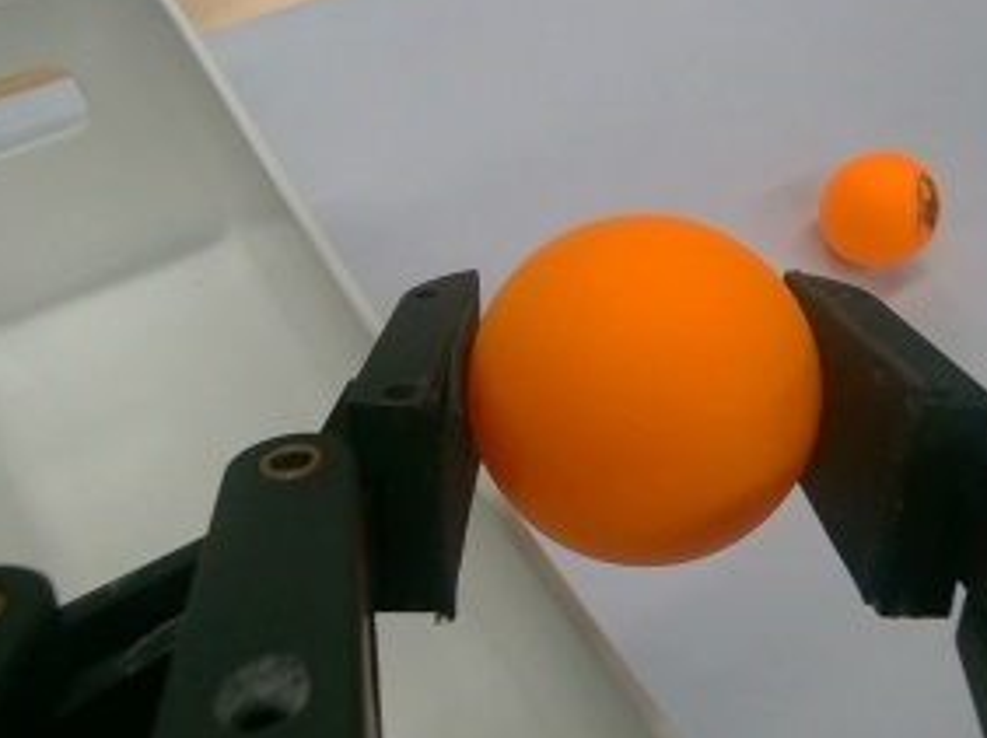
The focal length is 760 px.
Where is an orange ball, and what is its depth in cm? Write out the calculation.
Pixel: (880, 201)
Edges: (880, 155), (880, 264)
Apparent span = 264 − 155 = 109 px
Physical span ≈ 3.7 cm
Depth = focal length × physical span ÷ apparent span = 760 × 3.7 ÷ 109 = 25.8 cm
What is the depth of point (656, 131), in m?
0.31
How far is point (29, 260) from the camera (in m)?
0.23
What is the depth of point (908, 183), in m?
0.25
